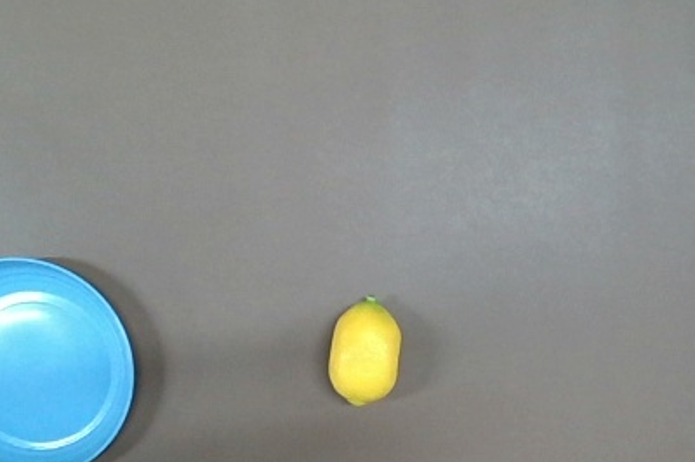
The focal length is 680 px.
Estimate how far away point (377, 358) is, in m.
0.542
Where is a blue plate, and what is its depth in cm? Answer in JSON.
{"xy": [18, 362], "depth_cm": 59.2}
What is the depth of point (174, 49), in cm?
57.4
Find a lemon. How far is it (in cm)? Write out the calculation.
Position in the image: (365, 330)
Edges: (358, 405), (371, 297)
Size in the image = √((371 - 358)² + (405 - 297)²) = 109 px
Actual size ≈ 9.2 cm
Distance from the camera = focal length · actual size / size in the image = 680 · 9.2 / 109 = 57.4 cm
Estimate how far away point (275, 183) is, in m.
0.586
